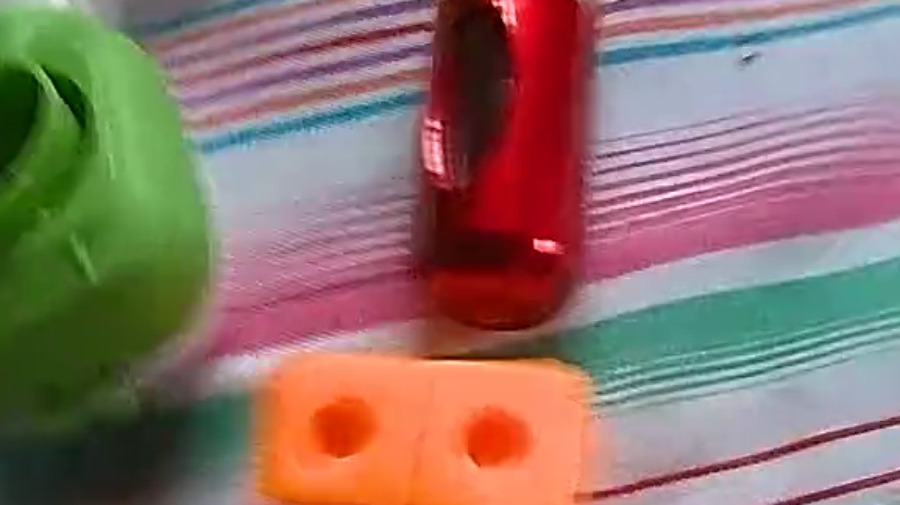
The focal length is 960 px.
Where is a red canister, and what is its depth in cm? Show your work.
Pixel: (507, 130)
Edge pixels: (426, 105), (589, 115)
Size in pixels = sqrt((589 - 426)**2 + (115 - 105)**2) = 163 px
Real size ~ 2.3 cm
Distance from the camera = focal length * real size / size in pixels = 960 * 2.3 / 163 = 13.5 cm
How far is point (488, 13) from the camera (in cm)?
13.5
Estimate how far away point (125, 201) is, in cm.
11.6
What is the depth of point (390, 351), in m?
0.14
